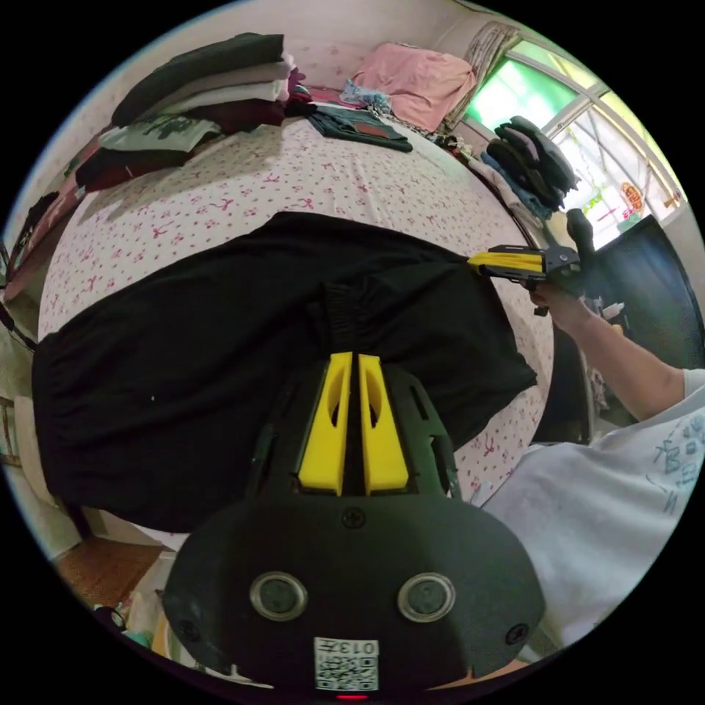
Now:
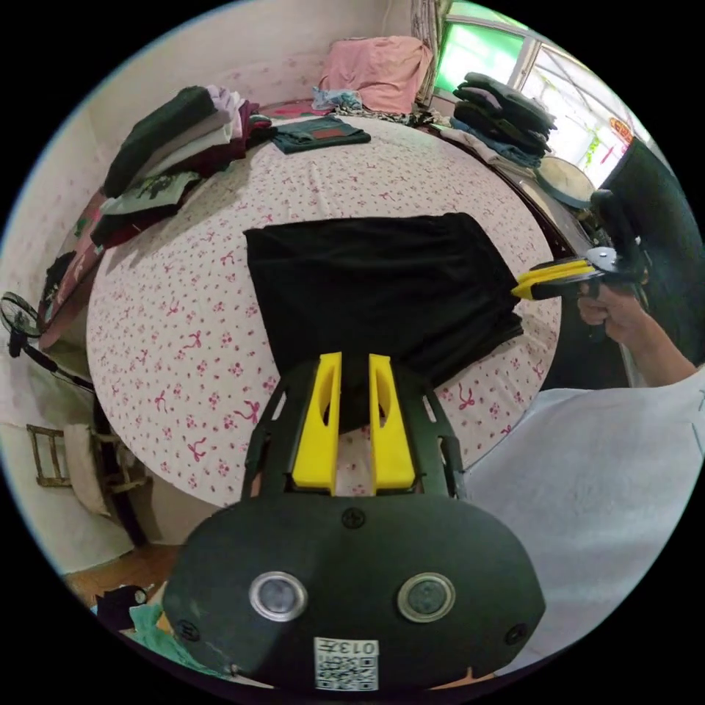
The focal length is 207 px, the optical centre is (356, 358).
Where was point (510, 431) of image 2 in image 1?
[512, 473]
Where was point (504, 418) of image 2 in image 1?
[509, 462]
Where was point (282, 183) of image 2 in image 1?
[322, 166]
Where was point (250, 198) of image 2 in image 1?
[282, 172]
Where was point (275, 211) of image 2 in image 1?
[316, 198]
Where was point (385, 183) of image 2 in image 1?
[430, 205]
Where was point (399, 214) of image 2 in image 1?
[446, 246]
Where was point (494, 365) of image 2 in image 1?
[509, 415]
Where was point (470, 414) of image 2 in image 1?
[490, 460]
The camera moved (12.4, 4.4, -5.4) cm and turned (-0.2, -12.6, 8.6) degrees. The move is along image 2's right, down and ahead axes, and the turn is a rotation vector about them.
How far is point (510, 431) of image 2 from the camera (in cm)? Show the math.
In image 1: (512, 473)
Lens distortion: too large to triangulate
Depth by eye ≈ 26.0 cm
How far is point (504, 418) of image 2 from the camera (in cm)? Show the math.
In image 1: (509, 462)
Lens distortion: too large to triangulate
Depth by eye ≈ 26.5 cm
